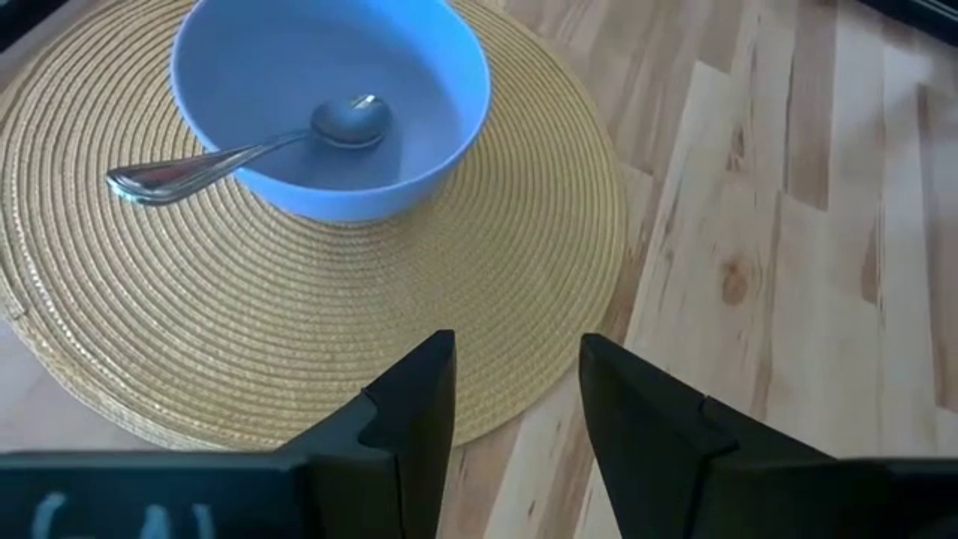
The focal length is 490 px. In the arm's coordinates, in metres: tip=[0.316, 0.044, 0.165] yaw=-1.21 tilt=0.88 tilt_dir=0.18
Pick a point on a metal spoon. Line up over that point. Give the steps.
Metal spoon: pixel (241, 154)
Spot straight below the gripper: (435, 462)
Gap right in the image: about -0.099 m
Gap up in the image: about 0.105 m
Image right, in the arm's axes = (cos(yaw), sin(yaw)) = (cos(-1.21), sin(-1.21)) = (0.353, -0.936)
Image up, in the arm's axes = (-sin(yaw), cos(yaw)) = (0.936, 0.353)
Move = gap right * image right + gap up * image up = -0.099 * (0.353, -0.936) + 0.105 * (0.936, 0.353) = (0.063, 0.130) m
Target = tip + move = (0.316, 0.044) + (0.063, 0.130) = (0.379, 0.174) m
Distance to move = sqrt(0.063^2 + 0.130^2) = 0.144 m
Lined up before the move (within 0.02 m)? 0.144 >= 0.02, so no
